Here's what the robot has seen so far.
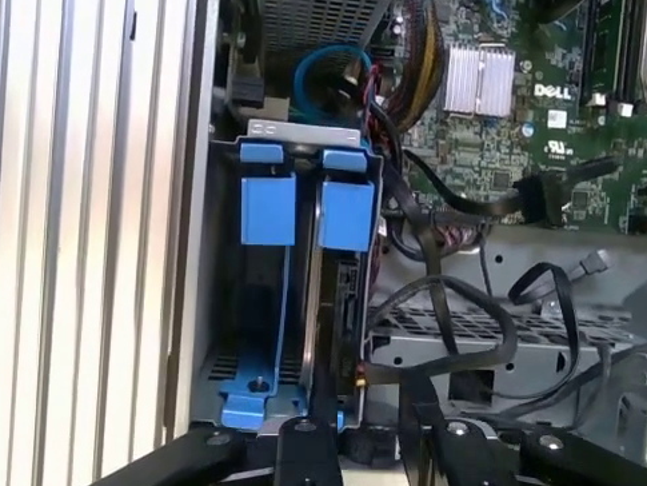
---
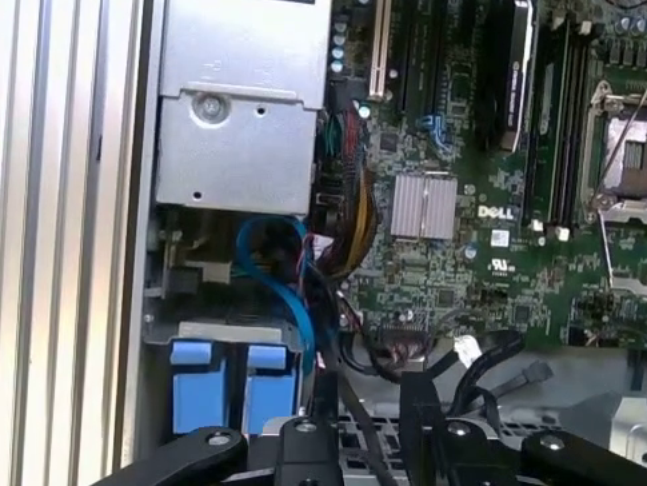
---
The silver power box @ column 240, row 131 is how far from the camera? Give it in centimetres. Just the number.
21
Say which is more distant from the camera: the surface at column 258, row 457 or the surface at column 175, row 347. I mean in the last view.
surface at column 175, row 347
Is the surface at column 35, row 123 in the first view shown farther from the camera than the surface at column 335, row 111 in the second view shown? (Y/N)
Y
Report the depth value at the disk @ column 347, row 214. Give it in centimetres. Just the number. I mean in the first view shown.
21
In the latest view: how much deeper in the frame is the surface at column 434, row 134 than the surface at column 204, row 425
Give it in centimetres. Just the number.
12
